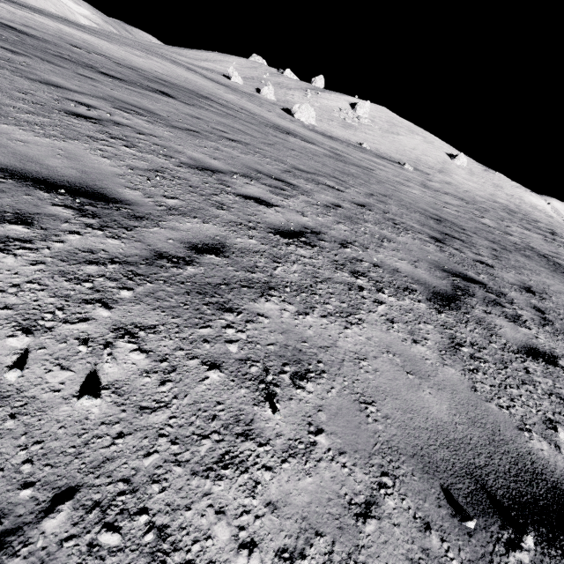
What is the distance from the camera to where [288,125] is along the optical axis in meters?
23.3

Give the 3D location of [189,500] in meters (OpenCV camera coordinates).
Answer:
(-0.34, 0.80, 1.03)

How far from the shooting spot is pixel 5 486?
3.02 ft

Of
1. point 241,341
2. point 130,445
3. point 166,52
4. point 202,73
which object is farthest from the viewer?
point 166,52

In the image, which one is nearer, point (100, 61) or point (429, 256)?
point (429, 256)

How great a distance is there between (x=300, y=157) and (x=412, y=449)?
10500 millimetres

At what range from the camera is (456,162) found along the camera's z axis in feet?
205

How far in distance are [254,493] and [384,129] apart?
69.4m

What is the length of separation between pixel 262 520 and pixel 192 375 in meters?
0.68

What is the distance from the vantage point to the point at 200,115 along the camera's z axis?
998cm

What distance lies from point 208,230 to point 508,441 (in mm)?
2945

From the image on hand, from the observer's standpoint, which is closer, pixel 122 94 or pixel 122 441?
pixel 122 441

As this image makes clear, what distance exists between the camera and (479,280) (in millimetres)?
5203

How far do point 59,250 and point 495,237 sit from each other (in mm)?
16615

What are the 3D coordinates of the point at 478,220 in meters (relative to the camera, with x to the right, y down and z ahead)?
(12.31, -3.83, 17.62)

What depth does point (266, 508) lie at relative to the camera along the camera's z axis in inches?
43.0

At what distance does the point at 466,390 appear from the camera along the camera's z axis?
219cm

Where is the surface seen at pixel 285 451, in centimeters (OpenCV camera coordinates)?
(2, 78, 129)

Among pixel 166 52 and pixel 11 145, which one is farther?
pixel 166 52

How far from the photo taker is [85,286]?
1684mm

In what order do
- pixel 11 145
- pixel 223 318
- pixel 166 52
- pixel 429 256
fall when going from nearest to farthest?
pixel 223 318
pixel 11 145
pixel 429 256
pixel 166 52

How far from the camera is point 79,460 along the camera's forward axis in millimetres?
1031

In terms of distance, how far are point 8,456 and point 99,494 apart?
0.35 m
